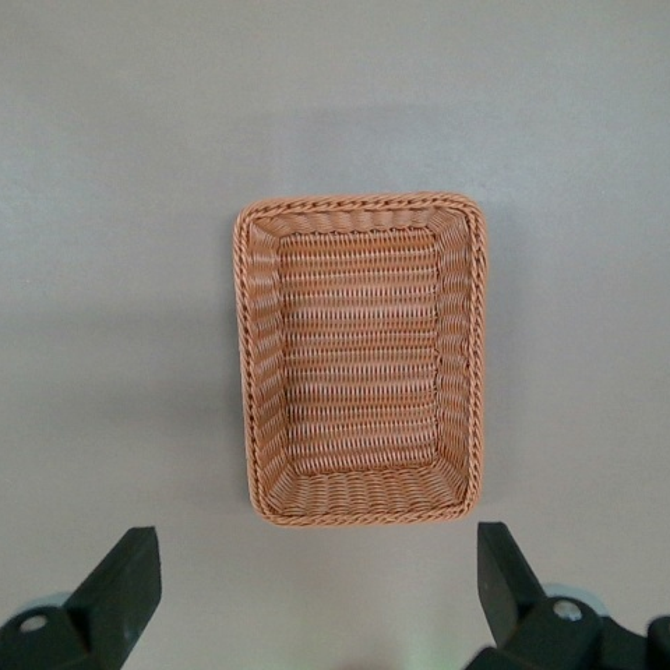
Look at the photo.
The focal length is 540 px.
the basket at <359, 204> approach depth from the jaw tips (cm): 37.4
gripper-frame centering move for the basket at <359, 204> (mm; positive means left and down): -19, -145
